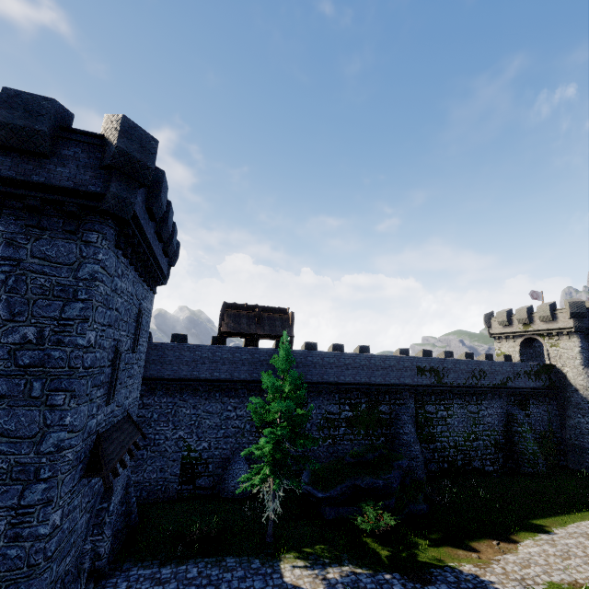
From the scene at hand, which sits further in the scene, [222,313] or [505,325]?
[505,325]

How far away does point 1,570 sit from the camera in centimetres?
738

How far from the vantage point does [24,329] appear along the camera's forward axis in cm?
849

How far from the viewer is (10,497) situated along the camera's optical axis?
7.70 m

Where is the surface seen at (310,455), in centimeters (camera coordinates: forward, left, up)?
(2380, -130, -1298)

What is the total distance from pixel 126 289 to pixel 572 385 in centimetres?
4177

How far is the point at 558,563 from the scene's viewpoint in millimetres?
14570

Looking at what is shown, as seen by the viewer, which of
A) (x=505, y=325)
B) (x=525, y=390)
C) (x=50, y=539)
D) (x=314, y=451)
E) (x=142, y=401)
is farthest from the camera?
(x=505, y=325)

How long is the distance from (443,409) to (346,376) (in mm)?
10787

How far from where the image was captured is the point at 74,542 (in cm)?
953

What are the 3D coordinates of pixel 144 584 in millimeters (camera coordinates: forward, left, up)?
(12227, 6209, -12055)

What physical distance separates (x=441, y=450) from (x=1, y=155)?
3441cm

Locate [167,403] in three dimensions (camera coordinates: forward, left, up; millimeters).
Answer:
(21625, 9292, -8008)

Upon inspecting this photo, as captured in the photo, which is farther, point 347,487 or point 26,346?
point 347,487

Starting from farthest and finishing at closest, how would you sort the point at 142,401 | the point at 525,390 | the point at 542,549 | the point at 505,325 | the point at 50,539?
the point at 505,325
the point at 525,390
the point at 142,401
the point at 542,549
the point at 50,539

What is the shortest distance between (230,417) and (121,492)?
8458 mm

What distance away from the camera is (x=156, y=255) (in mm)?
15047

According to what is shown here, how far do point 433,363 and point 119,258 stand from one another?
27.5 meters

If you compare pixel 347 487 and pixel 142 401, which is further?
pixel 142 401

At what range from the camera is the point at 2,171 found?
8.71 m

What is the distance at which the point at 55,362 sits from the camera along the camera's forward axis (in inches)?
337

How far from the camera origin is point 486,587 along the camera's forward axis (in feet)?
41.7

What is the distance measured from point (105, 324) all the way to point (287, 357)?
972 cm
